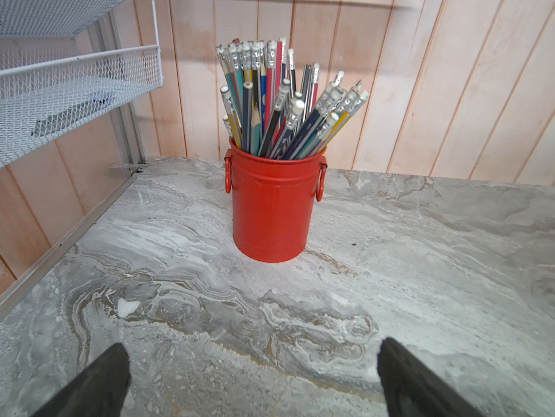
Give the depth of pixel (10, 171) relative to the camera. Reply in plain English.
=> Around 26.1 cm.
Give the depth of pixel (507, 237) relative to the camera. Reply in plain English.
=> Around 35.7 cm.
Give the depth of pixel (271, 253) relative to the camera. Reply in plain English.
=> Around 27.5 cm.
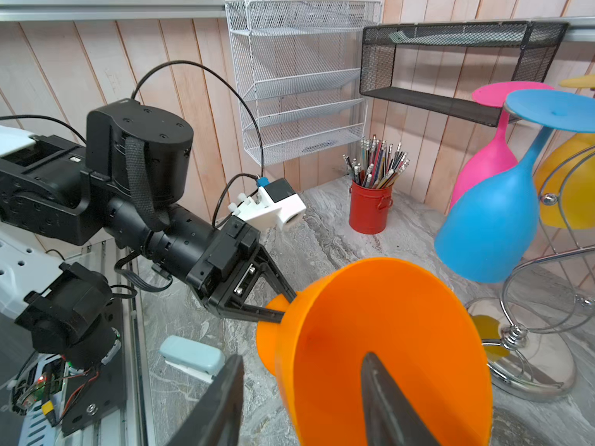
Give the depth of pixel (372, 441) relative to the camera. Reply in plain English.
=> Around 8.3 cm.
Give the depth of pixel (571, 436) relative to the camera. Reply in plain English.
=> Around 30.7 cm.
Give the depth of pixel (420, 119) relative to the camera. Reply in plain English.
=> Around 68.0 cm.
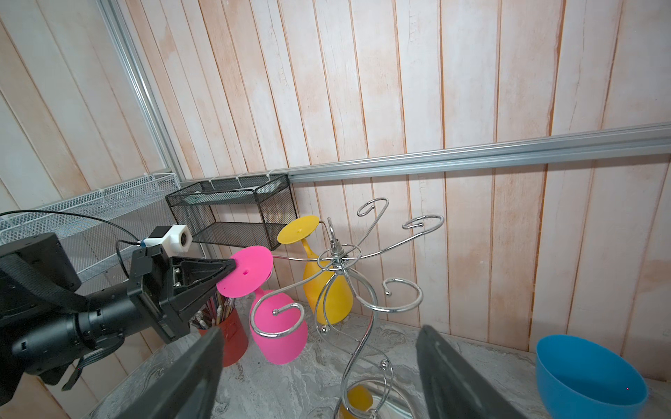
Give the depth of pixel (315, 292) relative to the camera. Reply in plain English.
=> Around 40.4 cm.
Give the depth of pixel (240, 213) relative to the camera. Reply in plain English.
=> Around 73.5 cm.
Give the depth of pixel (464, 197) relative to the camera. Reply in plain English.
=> Around 43.5 cm.
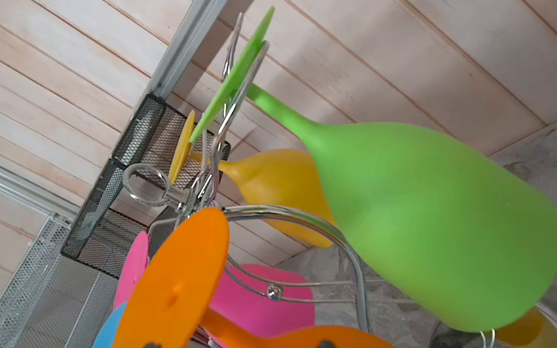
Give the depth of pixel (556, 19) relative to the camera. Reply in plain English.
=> Around 38.8 cm.
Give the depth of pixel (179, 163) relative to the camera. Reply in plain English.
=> Around 32.9 cm.
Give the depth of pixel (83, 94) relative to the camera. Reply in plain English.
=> Around 56.4 cm.
